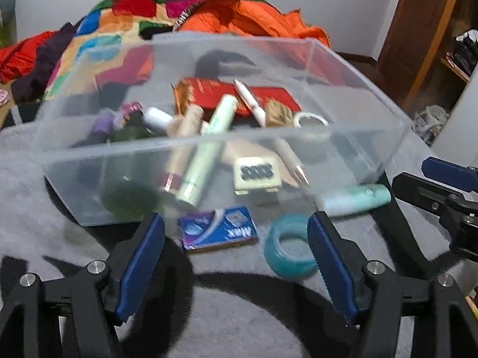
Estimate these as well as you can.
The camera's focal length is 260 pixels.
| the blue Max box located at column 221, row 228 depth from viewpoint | 0.16 metres. |
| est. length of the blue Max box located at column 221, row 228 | 0.05 metres. |
